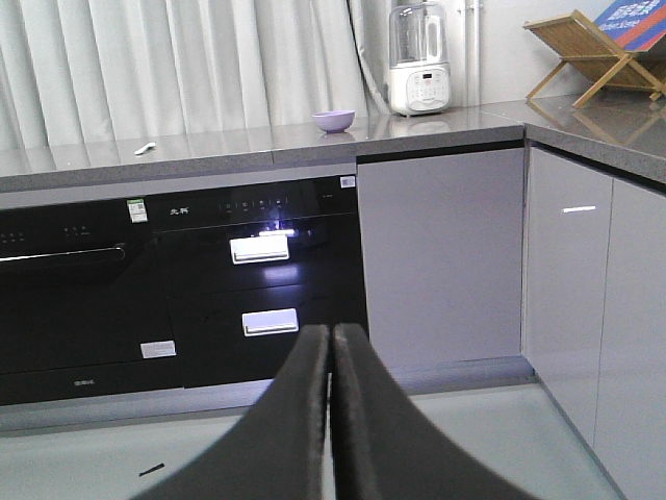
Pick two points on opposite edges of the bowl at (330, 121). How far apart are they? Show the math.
Real size ≈ 11.5 cm
Opposite edges: (314, 121), (352, 121)
Apparent size = 352 - 314 = 38 px
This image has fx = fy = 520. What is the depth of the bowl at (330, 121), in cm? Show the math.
Depth = focal length * real size / apparent size = 520 * 11.5 / 38 = 157.4 cm
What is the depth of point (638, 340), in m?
0.977
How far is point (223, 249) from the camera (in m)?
1.508
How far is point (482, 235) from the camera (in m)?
1.514
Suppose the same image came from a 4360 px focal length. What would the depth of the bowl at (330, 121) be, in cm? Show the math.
Depth = focal length * real size / apparent size = 4360 * 11.5 / 38 = 1319.5 cm
